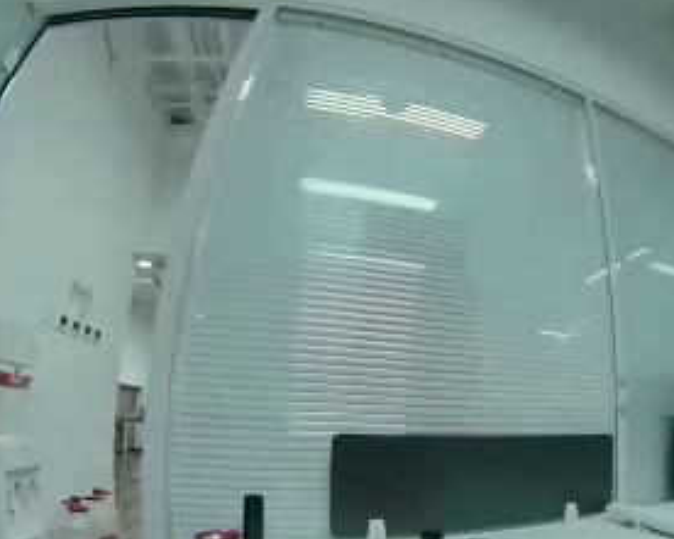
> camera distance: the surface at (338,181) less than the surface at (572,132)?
yes
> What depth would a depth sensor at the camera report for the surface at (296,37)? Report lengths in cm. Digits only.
126.9
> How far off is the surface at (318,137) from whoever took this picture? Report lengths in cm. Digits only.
110.7
